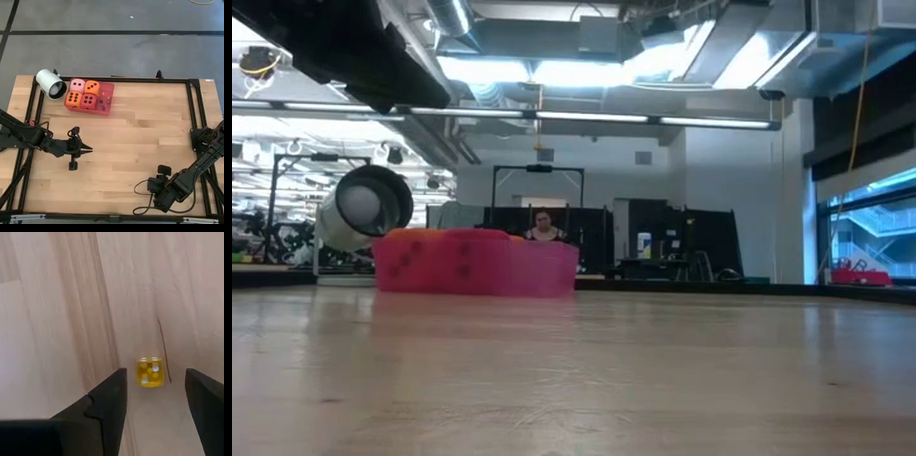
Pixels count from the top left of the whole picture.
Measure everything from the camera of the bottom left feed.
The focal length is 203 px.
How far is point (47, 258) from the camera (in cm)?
10.8
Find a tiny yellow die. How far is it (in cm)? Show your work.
Pixel: (150, 371)
Opposite edges: (150, 357), (150, 386)
Size in pixels = 386 - 357 = 29 px
Actual size: about 1.6 cm
Depth = focal length * actual size / size in pixels = 203 * 1.6 / 29 = 11.2 cm
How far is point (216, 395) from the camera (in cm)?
7.4
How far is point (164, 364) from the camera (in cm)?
11.2
